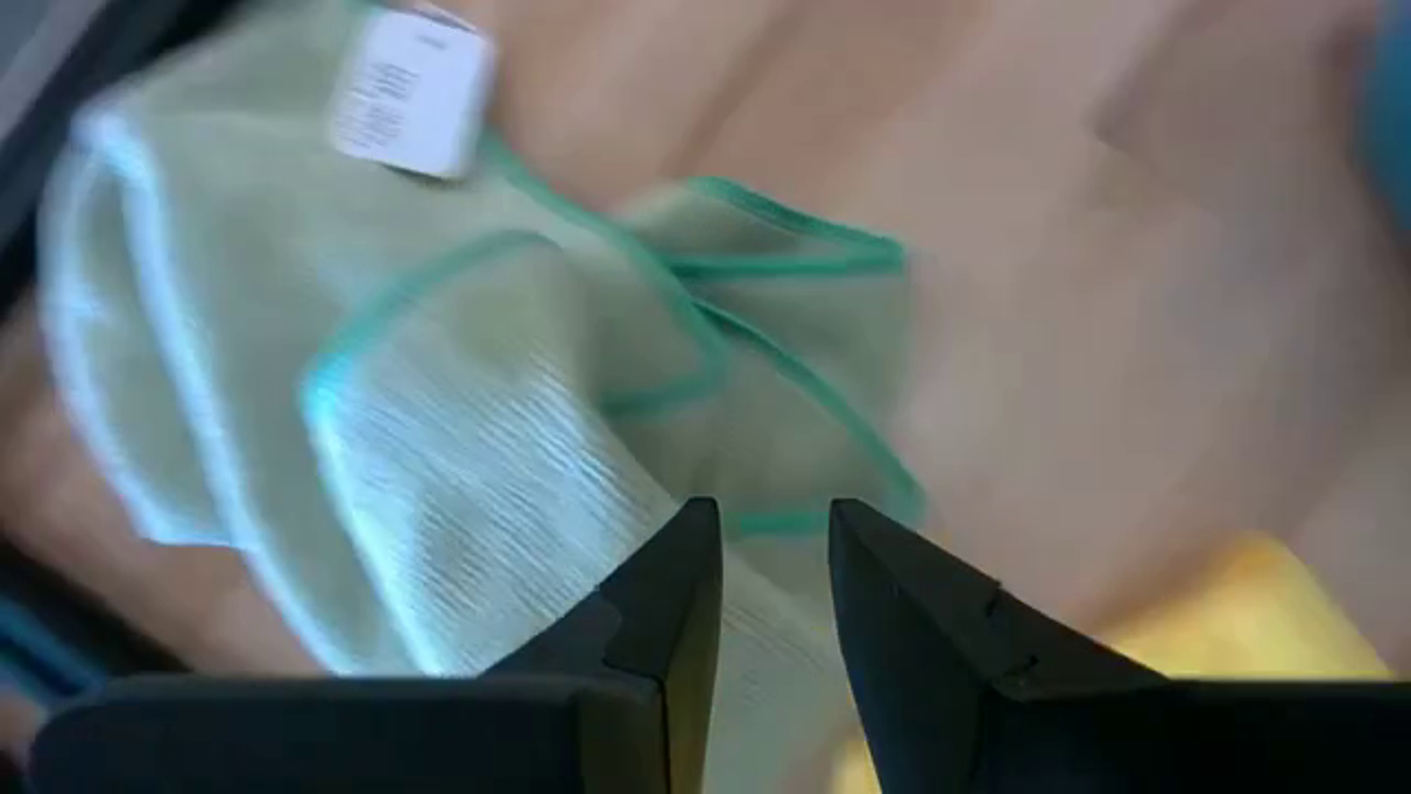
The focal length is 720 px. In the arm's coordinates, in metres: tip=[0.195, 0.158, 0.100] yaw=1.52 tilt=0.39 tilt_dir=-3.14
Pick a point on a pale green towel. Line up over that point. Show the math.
Pale green towel: pixel (442, 420)
Where the gripper would land: (759, 488)
Error right in the picture ≈ -0.066 m
Error up in the picture ≈ 0.018 m
Picture right, in the arm's axes = (cos(yaw), sin(yaw)) = (cos(1.52), sin(1.52)) = (0.051, 0.999)
Picture up, in the arm's axes = (-sin(yaw), cos(yaw)) = (-0.999, 0.051)
Move = error right * picture right + error up * picture up = -0.066 * (0.051, 0.999) + 0.018 * (-0.999, 0.051) = (-0.021, -0.065) m
Goal = tip + move = (0.195, 0.158) + (-0.021, -0.065) = (0.174, 0.093) m
Distance to move = sqrt((-0.021)^2 + (-0.065)^2) = 0.068 m
Lined up before moving (within 0.02 m)? 0.068 >= 0.02, so no
